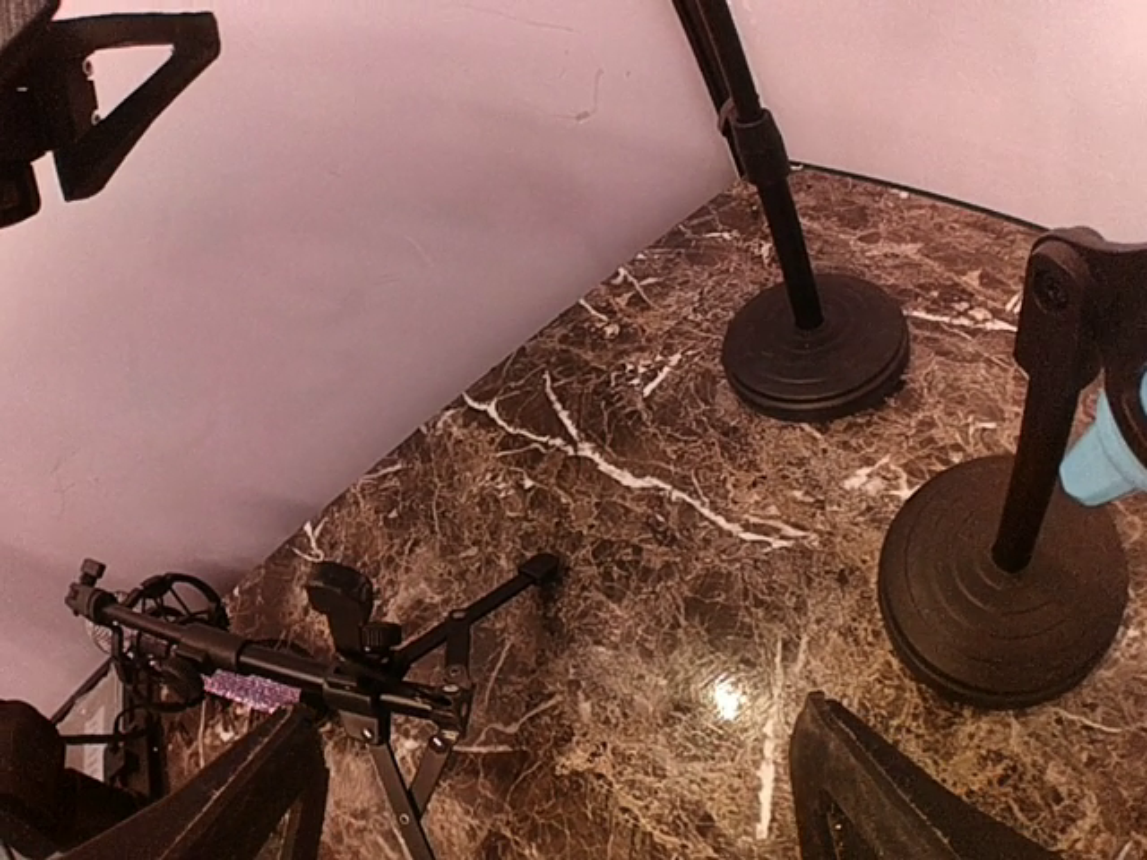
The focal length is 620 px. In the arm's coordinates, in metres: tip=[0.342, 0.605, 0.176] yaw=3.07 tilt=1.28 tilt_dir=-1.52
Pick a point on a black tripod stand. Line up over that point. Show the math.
Black tripod stand: pixel (361, 688)
Spot straight below the gripper: (726, 841)
Error right in the image ~ -0.120 m
Error up in the image ~ 0.058 m
Image right, in the arm's axes = (cos(yaw), sin(yaw)) = (cos(3.07), sin(3.07)) = (-0.997, 0.072)
Image up, in the arm's axes = (-sin(yaw), cos(yaw)) = (-0.072, -0.997)
Move = error right * image right + error up * image up = -0.120 * (-0.997, 0.072) + 0.058 * (-0.072, -0.997) = (0.115, -0.066) m
Goal = tip + move = (0.342, 0.605) + (0.115, -0.066) = (0.457, 0.539) m
Length of the move = sqrt(0.115**2 + (-0.066)**2) = 0.133 m
Lined up before the move (within 0.02 m)? 0.133 >= 0.02, so no
